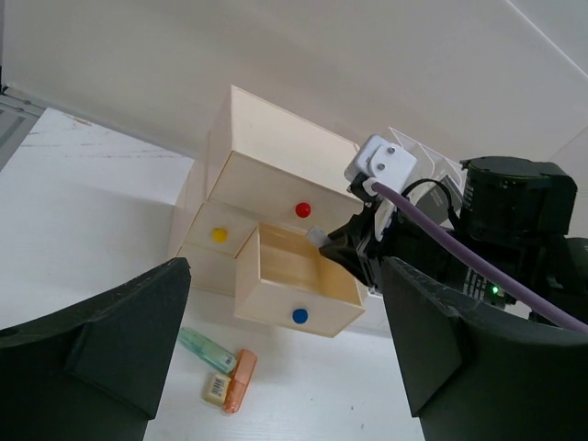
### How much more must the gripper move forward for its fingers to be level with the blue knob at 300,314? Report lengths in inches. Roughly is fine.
4 in

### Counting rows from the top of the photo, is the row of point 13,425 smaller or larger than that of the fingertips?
larger

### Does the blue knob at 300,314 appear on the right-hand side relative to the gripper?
yes

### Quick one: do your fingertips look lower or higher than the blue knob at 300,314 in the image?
higher

